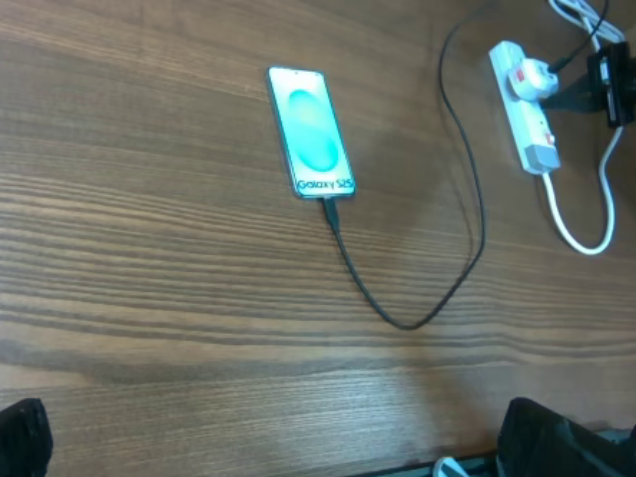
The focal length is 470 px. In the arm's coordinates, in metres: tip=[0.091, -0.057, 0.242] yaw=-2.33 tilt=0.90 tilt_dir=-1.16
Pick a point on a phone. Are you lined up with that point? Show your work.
Phone: at (311, 135)
Going straight down, the gripper lands at: (109, 424)
Gap right in the image ≈ 0.159 m
Gap up in the image ≈ 0.278 m
Image right, in the arm's axes = (cos(yaw), sin(yaw)) = (cos(-2.33), sin(-2.33)) = (-0.688, -0.725)
Image up, in the arm's axes = (-sin(yaw), cos(yaw)) = (0.725, -0.688)
Move = gap right × image right + gap up × image up = 0.159 × (-0.688, -0.725) + 0.278 × (0.725, -0.688) = (0.092, -0.307) m
Target = tip + move = (0.091, -0.057) + (0.092, -0.307) = (0.183, -0.364) m
Length of the move = √(0.092² + (-0.307)²) = 0.320 m
Lined up (within 0.02 m)? 0.320 ≥ 0.02, so no
